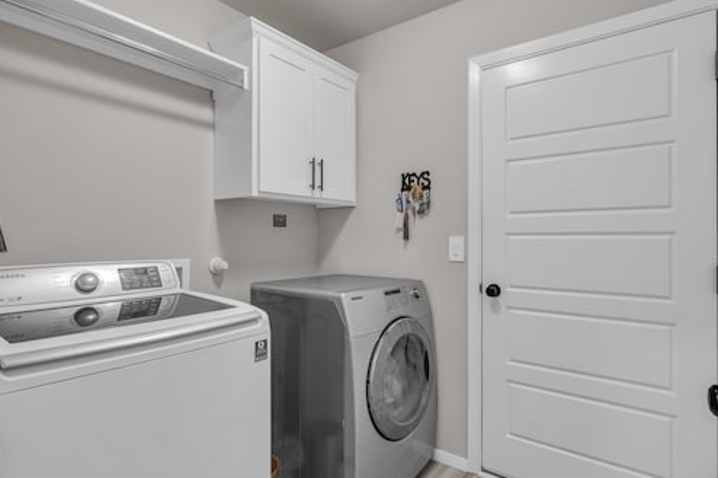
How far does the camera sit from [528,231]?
185cm

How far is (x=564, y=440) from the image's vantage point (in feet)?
5.78

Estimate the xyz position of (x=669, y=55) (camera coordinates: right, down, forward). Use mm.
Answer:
(1236, -728, 1519)

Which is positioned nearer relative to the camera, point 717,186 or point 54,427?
point 54,427

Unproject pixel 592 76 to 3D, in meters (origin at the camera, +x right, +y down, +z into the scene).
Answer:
(1.02, -0.71, 1.69)

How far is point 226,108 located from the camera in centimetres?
207

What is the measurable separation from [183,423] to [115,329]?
31cm

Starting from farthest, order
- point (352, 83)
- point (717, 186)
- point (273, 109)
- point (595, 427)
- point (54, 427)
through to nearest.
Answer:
point (352, 83)
point (273, 109)
point (595, 427)
point (717, 186)
point (54, 427)

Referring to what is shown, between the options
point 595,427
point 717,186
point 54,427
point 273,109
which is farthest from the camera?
point 273,109

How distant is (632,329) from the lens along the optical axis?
159 centimetres

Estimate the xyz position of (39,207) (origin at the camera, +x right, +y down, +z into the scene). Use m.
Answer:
(-1.21, -0.12, 1.60)

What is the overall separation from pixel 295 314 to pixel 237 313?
607 mm

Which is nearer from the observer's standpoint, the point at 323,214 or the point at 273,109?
the point at 273,109

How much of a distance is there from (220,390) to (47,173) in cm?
114

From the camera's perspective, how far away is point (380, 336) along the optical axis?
1.79 metres

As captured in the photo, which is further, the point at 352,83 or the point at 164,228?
the point at 352,83

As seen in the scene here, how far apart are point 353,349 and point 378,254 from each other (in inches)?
33.4

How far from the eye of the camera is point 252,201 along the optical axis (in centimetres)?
231

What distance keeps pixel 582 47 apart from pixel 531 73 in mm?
227

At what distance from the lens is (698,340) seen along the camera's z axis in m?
1.45

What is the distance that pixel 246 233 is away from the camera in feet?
7.52

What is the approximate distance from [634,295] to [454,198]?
3.08 ft

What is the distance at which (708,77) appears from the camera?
1.43m
